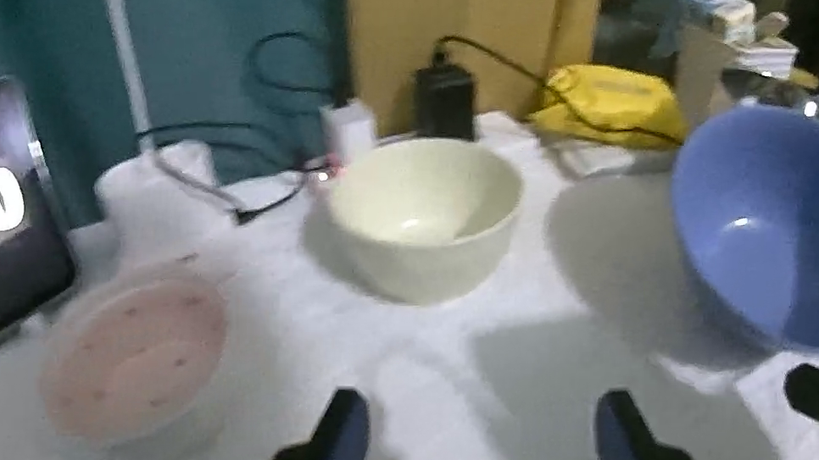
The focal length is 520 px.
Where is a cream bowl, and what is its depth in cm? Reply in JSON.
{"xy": [422, 218], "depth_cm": 37.0}
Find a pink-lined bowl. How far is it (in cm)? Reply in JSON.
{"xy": [138, 366], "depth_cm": 26.1}
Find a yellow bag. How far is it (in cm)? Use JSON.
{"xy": [604, 99], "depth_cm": 41.9}
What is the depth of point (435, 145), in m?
0.348
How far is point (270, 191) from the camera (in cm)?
40.5
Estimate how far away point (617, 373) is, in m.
0.285
